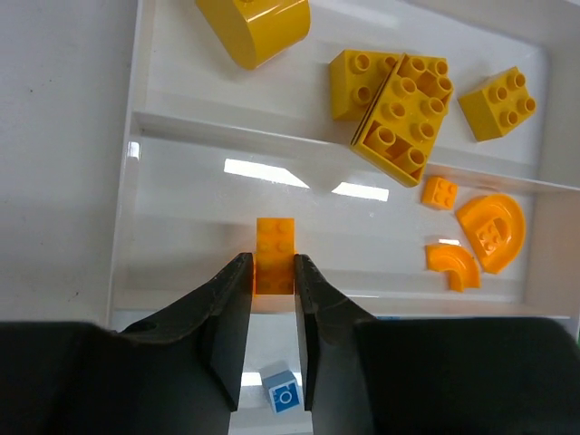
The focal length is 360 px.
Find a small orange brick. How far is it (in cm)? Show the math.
Pixel: (275, 256)
Endpoints: (275, 217), (275, 294)
Size in pixels = 294 - 217 = 77 px
Actual size: about 3.2 cm
Distance from the camera = focal length * actual size / size in pixels = 360 * 3.2 / 77 = 15.0 cm
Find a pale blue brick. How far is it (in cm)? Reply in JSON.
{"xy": [281, 391], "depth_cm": 18.4}
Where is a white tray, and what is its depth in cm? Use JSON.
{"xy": [195, 195], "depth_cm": 17.8}
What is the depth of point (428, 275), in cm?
22.1
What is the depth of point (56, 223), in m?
0.161
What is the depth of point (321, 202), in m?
0.198
